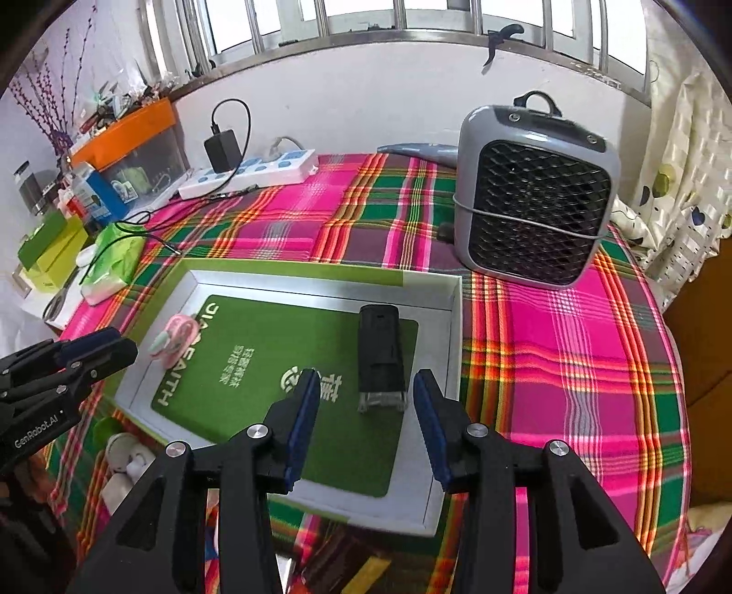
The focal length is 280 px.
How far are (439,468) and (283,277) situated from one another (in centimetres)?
17.2

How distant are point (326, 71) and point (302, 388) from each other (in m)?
0.54

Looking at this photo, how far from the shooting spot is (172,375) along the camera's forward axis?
7.10 inches

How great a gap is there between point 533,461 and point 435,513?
0.05 metres

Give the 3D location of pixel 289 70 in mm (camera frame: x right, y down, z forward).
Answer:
(-142, -450, 379)

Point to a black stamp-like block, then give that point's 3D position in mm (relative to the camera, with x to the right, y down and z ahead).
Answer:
(382, 359), at (10, 29, 151)

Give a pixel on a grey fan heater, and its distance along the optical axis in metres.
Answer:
[533,197], 0.142 metres

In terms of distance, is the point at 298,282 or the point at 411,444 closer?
the point at 411,444

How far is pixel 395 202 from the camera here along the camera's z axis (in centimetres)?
29.6

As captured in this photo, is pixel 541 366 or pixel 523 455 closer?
pixel 523 455

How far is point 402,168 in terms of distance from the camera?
1.167ft

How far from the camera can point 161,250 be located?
12.06 inches

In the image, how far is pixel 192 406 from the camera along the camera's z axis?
6.45 inches

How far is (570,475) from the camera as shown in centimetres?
5.1

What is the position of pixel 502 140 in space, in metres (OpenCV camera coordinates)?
(0.079, -0.095, 0.126)

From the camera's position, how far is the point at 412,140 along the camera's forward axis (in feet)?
1.54

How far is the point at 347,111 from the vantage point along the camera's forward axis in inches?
17.38

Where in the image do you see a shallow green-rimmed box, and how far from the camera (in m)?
[292,277], 0.203 m

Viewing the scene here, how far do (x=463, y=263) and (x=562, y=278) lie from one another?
8.1cm

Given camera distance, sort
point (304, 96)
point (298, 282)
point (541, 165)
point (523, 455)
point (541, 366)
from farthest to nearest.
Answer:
1. point (304, 96)
2. point (298, 282)
3. point (541, 366)
4. point (541, 165)
5. point (523, 455)
